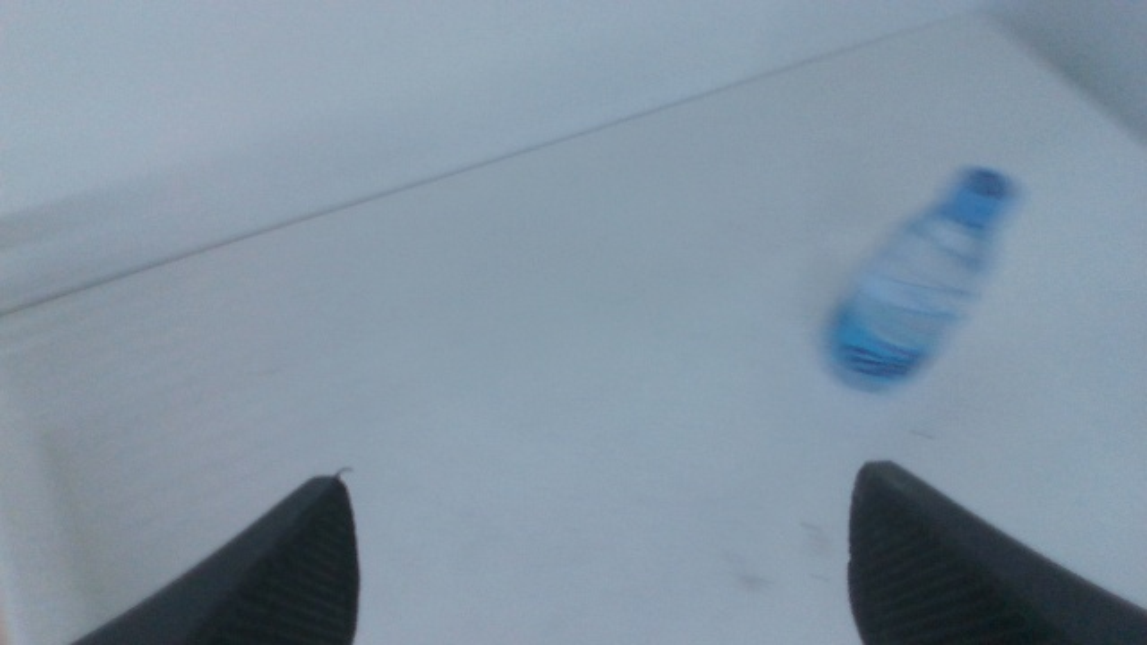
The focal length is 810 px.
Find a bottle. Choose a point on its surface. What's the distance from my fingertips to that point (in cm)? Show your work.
Where the fingertips would meet: at (607, 521), depth: about 11.9 cm
Bottle: at (914, 289), depth: about 45.0 cm
Forward = object depth - fingertip depth = 45.0 - 11.9 = 33.1 cm
Right of the fingertips: about 18.0 cm
Down from the fingertips: about -4.9 cm
Straight-line distance = sqrt(forward^2 + right^2 + down^2) = sqrt(33.1^2 + 18.0^2 + (-4.9)^2) = 38.0 cm
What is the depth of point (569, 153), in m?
0.653
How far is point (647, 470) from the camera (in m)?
0.492
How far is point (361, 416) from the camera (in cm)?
50.2
